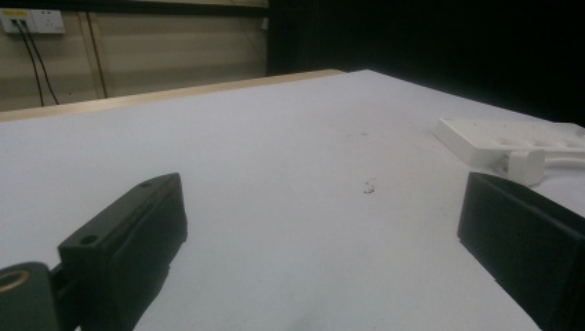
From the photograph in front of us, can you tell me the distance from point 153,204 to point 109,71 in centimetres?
151.7

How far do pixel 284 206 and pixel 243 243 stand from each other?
5.3cm

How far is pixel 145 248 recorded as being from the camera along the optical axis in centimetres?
6.7

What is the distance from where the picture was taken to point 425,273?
203 millimetres

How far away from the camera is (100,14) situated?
1.198 meters

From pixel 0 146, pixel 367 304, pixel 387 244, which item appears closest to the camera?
pixel 367 304

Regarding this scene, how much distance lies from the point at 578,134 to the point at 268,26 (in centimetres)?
148.0

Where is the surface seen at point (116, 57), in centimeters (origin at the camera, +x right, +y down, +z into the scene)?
(-77.1, -47.6, 130.1)

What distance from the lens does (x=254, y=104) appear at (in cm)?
45.0

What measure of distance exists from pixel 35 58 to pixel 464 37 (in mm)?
1452

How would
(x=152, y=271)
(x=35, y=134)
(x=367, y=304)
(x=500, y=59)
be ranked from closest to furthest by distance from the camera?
(x=152, y=271) → (x=367, y=304) → (x=35, y=134) → (x=500, y=59)

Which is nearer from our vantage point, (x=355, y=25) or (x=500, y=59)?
(x=500, y=59)

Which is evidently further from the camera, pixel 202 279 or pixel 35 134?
pixel 35 134

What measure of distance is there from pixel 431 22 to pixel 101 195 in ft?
2.929

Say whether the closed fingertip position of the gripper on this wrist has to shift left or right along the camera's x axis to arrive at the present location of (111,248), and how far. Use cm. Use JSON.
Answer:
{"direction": "left", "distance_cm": 4.4}

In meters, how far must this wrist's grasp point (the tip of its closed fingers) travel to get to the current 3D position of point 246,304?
0.100

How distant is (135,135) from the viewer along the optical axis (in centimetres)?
33.3

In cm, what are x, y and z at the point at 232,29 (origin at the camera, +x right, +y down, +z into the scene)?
(-32.3, -73.1, 160.1)

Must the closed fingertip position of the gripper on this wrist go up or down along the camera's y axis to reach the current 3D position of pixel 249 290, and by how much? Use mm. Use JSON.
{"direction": "down", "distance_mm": 68}

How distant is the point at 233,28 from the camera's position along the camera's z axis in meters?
1.603

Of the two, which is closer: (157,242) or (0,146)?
(157,242)

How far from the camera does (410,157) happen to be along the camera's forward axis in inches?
13.66

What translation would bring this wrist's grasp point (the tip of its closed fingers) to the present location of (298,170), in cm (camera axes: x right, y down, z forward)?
(-0.4, -0.3, 18.8)

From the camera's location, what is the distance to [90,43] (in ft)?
3.992

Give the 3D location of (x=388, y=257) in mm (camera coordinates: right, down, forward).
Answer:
(68, 65, 213)

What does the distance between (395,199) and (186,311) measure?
0.638 ft

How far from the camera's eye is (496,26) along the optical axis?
27.21 inches
